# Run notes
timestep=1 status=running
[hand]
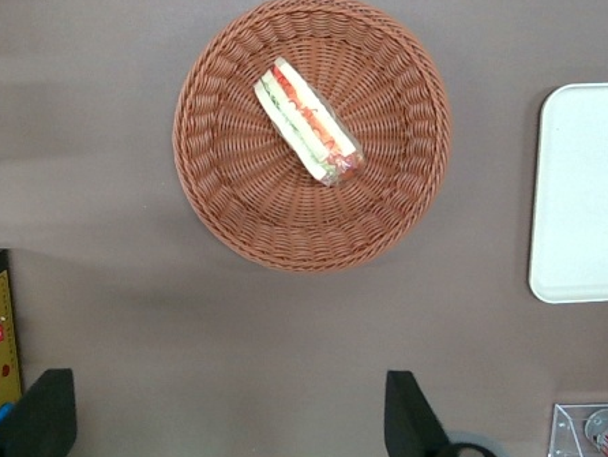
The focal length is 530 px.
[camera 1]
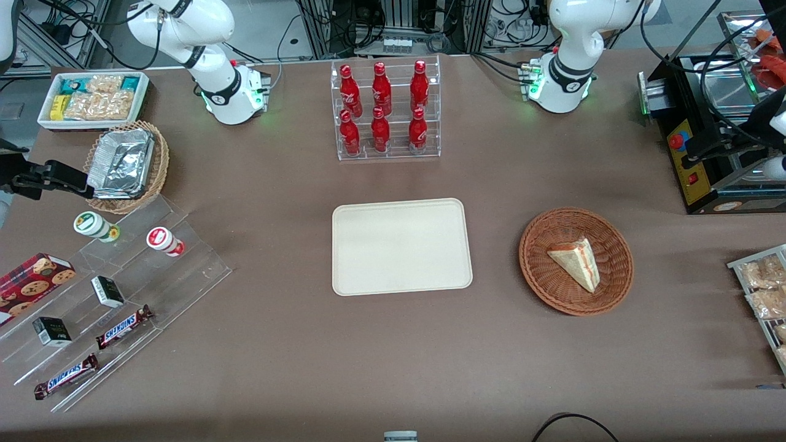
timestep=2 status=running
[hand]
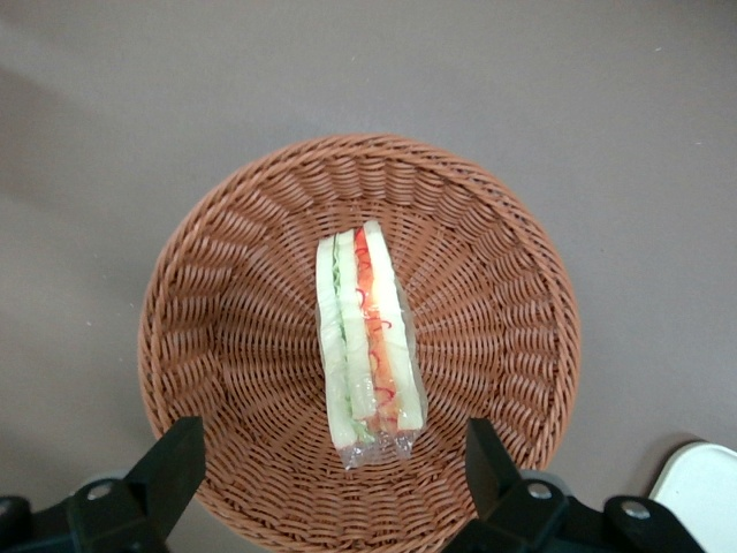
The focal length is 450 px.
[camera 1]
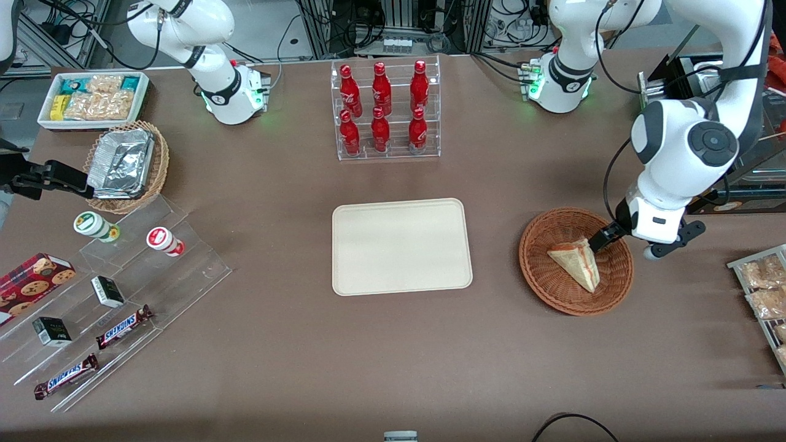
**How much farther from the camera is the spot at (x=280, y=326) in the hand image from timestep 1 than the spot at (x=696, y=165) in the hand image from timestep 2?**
0.32 m.

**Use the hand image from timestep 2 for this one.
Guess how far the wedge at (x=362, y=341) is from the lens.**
0.25 m.

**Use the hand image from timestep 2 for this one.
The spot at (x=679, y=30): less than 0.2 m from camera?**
No.

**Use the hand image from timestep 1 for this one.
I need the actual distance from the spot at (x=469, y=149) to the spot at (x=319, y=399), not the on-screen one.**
0.37 m.

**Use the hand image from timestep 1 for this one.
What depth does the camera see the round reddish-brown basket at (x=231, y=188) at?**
0.61 m.

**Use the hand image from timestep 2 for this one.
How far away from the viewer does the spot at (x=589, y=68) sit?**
0.34 m.

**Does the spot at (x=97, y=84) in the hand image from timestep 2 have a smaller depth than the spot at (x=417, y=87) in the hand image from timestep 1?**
Yes.

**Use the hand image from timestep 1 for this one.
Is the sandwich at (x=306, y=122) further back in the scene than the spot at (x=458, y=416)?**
No.

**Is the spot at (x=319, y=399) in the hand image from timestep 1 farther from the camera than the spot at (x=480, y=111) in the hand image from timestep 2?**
Yes.

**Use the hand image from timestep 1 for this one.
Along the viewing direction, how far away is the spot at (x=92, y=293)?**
0.64 m.

